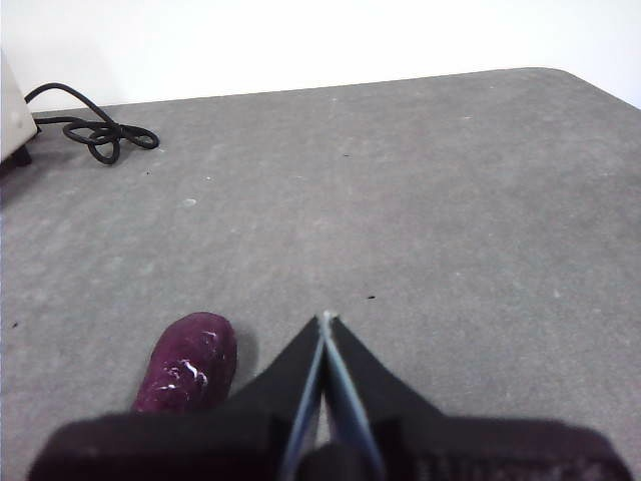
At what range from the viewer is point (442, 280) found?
0.32 m

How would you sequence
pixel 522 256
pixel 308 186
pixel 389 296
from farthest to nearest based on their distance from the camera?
pixel 308 186 → pixel 522 256 → pixel 389 296

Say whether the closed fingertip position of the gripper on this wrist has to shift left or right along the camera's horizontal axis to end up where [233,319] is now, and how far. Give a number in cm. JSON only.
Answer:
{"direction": "left", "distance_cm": 6.4}

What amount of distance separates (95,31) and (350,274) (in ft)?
1.99

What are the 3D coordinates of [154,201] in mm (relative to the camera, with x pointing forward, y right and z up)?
(451, -173, 37)

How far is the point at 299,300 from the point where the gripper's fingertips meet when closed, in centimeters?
18.4

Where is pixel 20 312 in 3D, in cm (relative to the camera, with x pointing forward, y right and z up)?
(32.4, -22.1, -5.2)

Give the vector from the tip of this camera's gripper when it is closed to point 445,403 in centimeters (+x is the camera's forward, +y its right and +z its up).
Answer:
(10.8, 6.2, -6.2)

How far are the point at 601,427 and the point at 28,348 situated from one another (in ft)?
1.11

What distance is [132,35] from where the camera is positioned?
68.9 centimetres

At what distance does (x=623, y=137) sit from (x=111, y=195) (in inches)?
21.88

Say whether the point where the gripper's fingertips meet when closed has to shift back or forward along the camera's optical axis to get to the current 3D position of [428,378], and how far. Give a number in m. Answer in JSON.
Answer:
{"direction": "forward", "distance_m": 0.122}

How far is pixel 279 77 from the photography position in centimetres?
74.2

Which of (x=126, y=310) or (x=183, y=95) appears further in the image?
(x=183, y=95)

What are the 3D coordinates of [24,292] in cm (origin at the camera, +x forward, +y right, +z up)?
(34.3, -23.0, -4.0)

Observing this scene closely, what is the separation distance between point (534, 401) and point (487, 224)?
17.2cm

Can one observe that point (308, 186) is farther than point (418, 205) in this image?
Yes

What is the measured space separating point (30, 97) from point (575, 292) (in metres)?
0.64

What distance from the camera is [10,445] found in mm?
236

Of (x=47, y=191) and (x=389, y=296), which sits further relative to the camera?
(x=47, y=191)

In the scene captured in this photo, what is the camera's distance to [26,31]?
0.67m

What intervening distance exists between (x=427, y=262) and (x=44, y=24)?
0.68 metres

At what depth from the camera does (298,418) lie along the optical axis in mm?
82

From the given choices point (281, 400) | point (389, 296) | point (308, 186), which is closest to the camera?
point (281, 400)

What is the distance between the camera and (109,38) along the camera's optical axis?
68.9 cm

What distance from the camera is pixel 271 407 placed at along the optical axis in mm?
80

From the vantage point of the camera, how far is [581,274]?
320 mm
